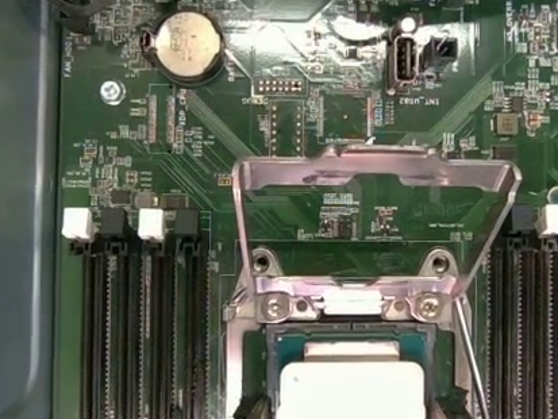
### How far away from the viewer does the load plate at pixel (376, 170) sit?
Roughly 6.6 inches from the viewpoint.

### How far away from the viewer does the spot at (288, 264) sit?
Roughly 6.6 inches from the viewpoint.

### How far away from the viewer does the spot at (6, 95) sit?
Roughly 5.7 inches from the viewpoint.

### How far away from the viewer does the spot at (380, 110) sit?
Roughly 6.6 inches from the viewpoint.

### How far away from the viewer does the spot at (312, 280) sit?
Roughly 6.5 inches from the viewpoint.

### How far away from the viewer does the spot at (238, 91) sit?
Roughly 6.6 inches from the viewpoint.

